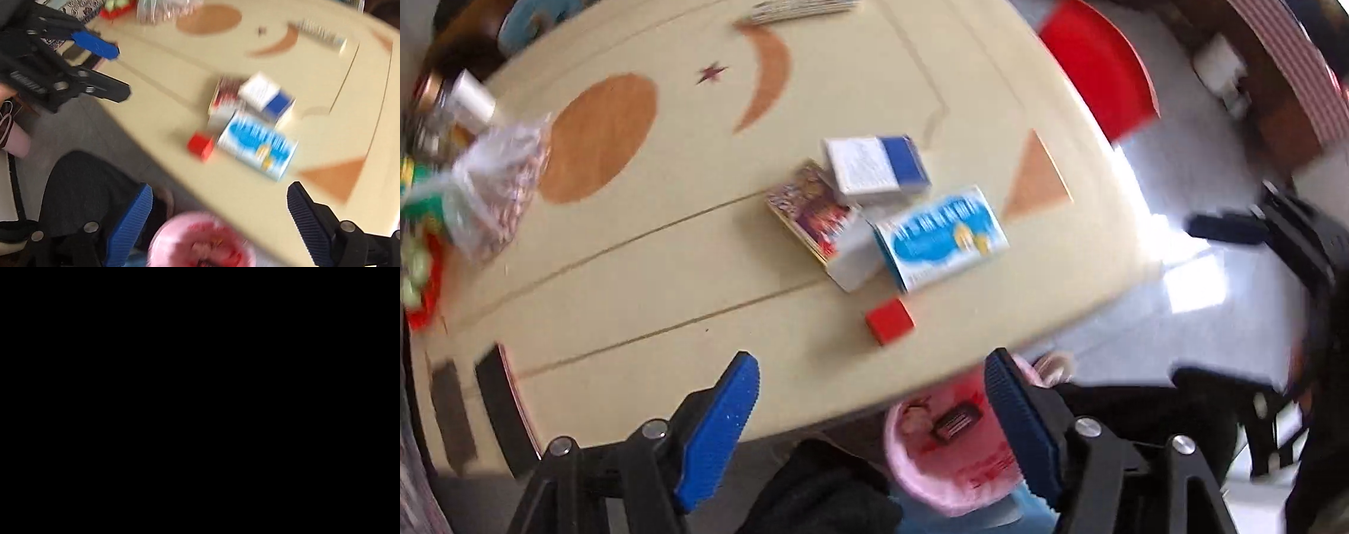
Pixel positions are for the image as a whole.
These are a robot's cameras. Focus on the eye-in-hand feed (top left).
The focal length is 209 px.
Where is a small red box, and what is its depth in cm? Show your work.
Location: (200, 144)
Edge pixels: (189, 138), (211, 152)
Span in the image = sqrt((211 - 189)^2 + (152 - 138)^2) = 26 px
Physical span: about 4.1 cm
Distance = focal length * physical span / span in the image = 209 * 4.1 / 26 = 33.0 cm
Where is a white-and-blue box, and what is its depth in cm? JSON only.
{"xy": [267, 96], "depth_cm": 34.3}
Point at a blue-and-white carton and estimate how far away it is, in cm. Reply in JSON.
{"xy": [257, 147], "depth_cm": 30.6}
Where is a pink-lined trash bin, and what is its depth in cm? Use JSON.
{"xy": [201, 264], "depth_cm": 59.0}
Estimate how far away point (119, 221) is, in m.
0.081
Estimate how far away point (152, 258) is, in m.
0.434
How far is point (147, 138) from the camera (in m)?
0.373
